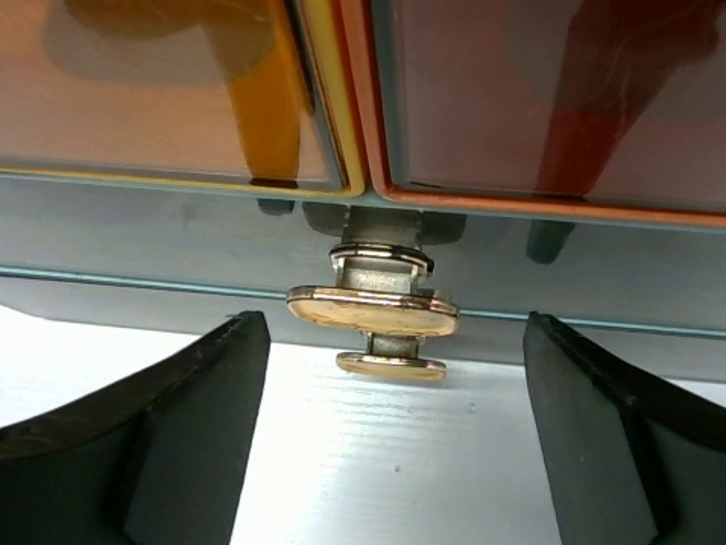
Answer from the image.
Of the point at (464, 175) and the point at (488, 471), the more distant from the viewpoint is the point at (488, 471).
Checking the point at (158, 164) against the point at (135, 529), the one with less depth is the point at (135, 529).
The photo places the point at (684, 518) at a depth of 6 cm.
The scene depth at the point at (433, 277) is 15 cm.
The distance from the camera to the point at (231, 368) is 12 cm.
